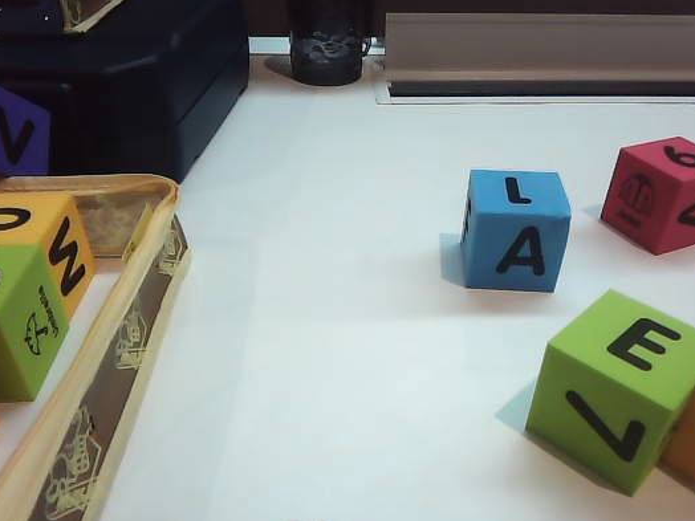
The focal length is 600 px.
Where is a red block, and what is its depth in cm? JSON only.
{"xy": [669, 192], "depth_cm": 35.4}
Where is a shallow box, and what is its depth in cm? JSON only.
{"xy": [102, 386], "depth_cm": 24.3}
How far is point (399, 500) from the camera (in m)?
0.236
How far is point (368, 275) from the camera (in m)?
0.355
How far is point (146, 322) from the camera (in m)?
0.294
